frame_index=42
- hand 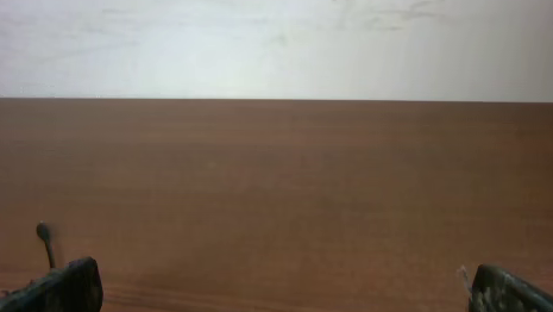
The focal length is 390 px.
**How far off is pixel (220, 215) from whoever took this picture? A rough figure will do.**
39 cm.

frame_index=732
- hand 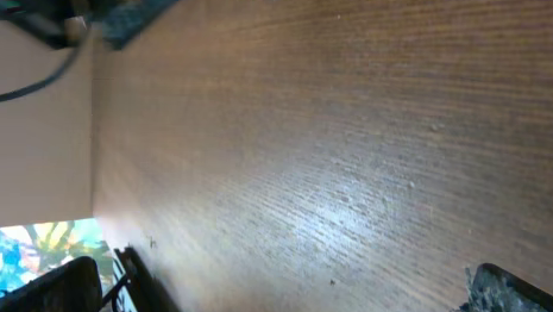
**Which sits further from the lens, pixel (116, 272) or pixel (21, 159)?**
Pixel (21, 159).

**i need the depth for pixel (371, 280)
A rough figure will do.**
16 cm.

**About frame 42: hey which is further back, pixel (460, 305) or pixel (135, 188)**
Pixel (135, 188).

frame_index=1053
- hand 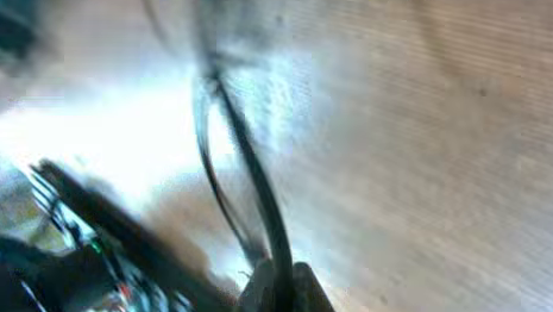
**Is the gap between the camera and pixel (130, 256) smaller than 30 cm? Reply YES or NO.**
NO.

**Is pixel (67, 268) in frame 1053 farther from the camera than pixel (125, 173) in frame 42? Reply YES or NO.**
NO.

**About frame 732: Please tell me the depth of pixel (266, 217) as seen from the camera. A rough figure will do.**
23 cm.

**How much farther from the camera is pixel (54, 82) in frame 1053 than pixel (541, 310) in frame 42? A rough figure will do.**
35 cm.

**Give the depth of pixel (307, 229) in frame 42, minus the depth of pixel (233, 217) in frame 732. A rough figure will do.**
10 cm.

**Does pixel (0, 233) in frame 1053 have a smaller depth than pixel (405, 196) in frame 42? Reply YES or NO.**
NO.

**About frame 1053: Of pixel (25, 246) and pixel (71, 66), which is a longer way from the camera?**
Pixel (25, 246).

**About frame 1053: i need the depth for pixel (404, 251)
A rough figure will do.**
20 cm.

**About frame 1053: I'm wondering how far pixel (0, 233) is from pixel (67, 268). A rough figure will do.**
232 cm.

